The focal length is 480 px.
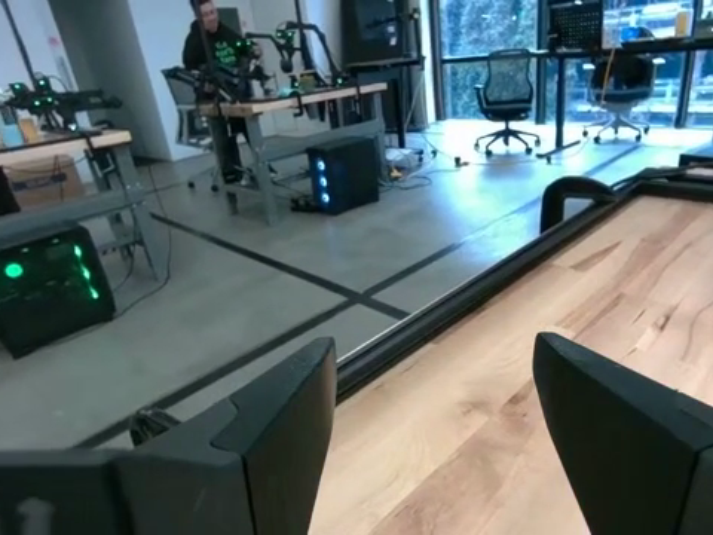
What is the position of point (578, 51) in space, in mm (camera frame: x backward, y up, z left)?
(-3718, 1724, -1770)

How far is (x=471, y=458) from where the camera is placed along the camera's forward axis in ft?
0.967

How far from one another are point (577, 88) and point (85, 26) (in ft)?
17.895

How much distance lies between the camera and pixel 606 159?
387.3cm

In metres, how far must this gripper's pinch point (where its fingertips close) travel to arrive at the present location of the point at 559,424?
0.030

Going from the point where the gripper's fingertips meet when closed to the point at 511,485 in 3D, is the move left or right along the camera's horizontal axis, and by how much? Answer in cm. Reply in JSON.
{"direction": "right", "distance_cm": 7.3}

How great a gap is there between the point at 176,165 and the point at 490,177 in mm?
3565

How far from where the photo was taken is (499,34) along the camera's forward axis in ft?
15.932

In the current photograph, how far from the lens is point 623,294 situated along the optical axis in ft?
1.471

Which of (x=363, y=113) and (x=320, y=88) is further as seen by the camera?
(x=363, y=113)

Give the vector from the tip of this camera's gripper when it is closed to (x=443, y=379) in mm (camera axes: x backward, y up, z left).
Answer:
(-261, -67, -50)

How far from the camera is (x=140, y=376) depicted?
1.972 metres

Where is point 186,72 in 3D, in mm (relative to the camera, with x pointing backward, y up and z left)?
(-3684, 1460, 1266)

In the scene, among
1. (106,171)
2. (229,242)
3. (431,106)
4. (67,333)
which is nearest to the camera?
(67,333)

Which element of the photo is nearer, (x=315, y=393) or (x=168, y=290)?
(x=315, y=393)

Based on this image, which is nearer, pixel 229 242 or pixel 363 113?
pixel 229 242

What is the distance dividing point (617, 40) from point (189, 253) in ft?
11.765

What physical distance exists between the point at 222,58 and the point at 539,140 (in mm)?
3025

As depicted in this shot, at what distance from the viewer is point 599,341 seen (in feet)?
1.275

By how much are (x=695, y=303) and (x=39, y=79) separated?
316.9cm

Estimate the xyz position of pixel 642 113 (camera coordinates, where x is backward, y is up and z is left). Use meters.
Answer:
(-4.344, 1.449, -2.690)

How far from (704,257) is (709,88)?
4605 millimetres

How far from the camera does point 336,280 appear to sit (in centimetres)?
252.1

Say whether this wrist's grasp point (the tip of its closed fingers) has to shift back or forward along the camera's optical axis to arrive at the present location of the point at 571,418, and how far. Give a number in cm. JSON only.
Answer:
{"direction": "back", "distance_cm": 2.3}

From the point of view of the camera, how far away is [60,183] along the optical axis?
2.706 metres

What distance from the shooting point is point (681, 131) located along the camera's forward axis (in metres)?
4.179

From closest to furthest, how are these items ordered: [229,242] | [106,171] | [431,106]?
[106,171] < [229,242] < [431,106]
